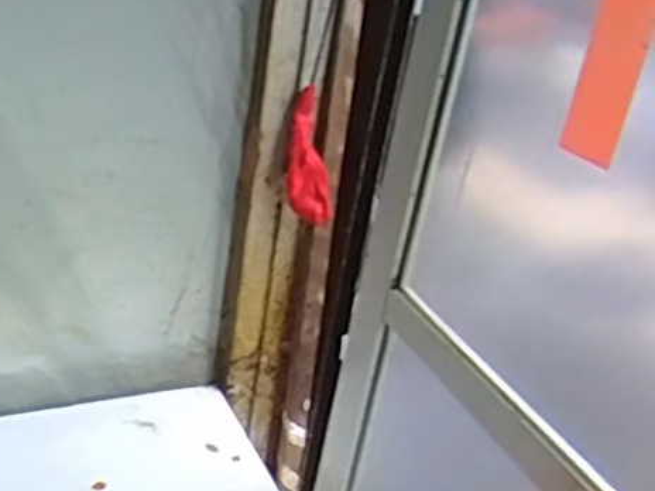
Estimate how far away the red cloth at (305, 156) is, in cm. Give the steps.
Edge pixels: (301, 90), (321, 225)
True size: about 17.3 cm
Size in pixels = sqrt((321 - 301)^2 + (225 - 90)^2) = 136 px
Focal length: about 840 px
Distance = focal length * true size / size in pixels = 840 * 17.3 / 136 = 106.9 cm
